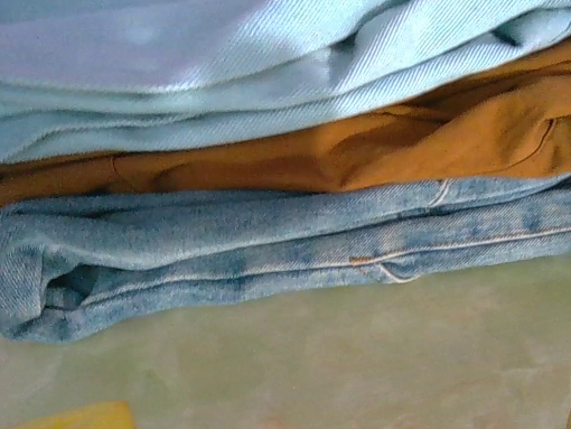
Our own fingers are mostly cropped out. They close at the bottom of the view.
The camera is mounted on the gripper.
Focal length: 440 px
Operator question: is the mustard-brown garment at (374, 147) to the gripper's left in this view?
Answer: No
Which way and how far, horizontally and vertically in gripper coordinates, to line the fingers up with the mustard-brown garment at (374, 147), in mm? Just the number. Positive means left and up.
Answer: -11, +33
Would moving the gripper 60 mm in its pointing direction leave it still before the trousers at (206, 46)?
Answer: Yes
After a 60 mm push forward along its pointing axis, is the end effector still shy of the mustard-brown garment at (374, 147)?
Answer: Yes
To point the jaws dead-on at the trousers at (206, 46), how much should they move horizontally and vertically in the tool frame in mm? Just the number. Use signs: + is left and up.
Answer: +51, +73
